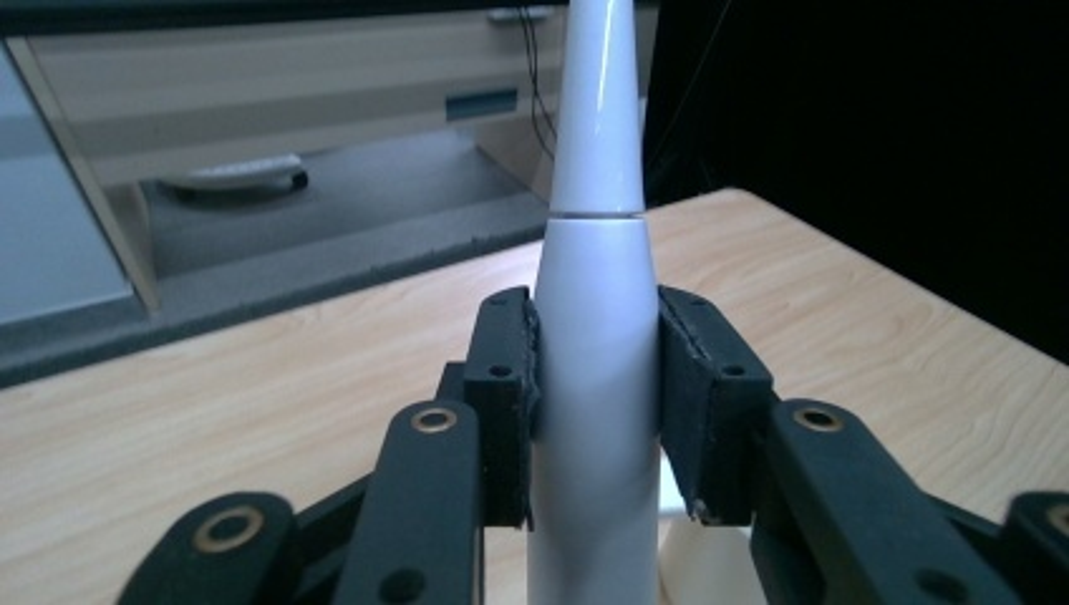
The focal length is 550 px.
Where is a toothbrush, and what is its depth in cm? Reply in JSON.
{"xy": [591, 543], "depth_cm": 9.6}
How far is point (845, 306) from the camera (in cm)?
47.5
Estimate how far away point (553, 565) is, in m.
0.100
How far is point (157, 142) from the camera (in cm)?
113.3
